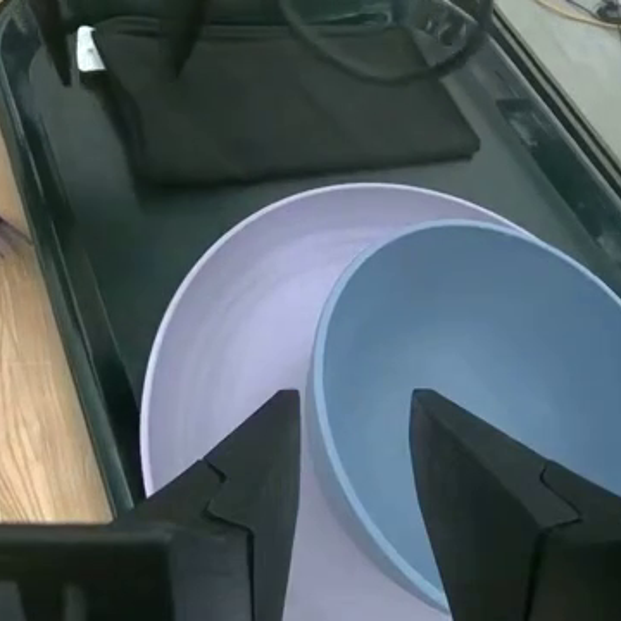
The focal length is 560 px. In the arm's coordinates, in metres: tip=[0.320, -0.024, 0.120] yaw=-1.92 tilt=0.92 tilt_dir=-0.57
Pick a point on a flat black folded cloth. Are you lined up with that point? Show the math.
Flat black folded cloth: at (283, 95)
Spot straight below the gripper: (231, 526)
Offset right in the picture ~ 0.015 m
Offset up in the picture ~ 0.263 m
Picture right, in the arm's axes = (cos(yaw), sin(yaw)) = (cos(-1.92), sin(-1.92)) = (-0.342, -0.940)
Picture up, in the arm's axes = (-sin(yaw), cos(yaw)) = (0.940, -0.342)
Move = offset right * picture right + offset up * picture up = 0.015 * (-0.342, -0.940) + 0.263 * (0.940, -0.342) = (0.242, -0.104) m
New position = tip + move = (0.320, -0.024) + (0.242, -0.104) = (0.562, -0.128) m
Distance to move = sqrt(0.242**2 + (-0.104)**2) = 0.263 m
Lined up (within 0.02 m)? 0.263 >= 0.02, so no
